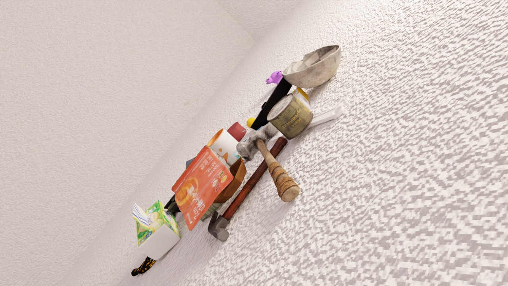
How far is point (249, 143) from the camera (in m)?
1.078
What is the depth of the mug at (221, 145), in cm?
118.0
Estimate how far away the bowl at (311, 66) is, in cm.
104.4
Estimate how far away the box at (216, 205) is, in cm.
108.9
